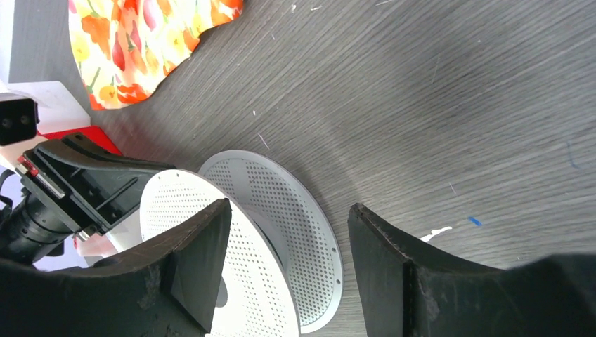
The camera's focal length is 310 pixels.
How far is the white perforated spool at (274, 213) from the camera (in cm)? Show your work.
Real size ~ 17.2 cm
Edge pixels: (234, 150), (336, 310)
Apparent size = sqrt((336 - 234)**2 + (310 - 150)**2) = 190 px
Distance from the camera = focal length * real size / apparent size = 310 * 17.2 / 190 = 28.1 cm
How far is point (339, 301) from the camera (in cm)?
26.3
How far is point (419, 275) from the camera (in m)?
0.067
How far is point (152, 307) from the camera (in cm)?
7.0
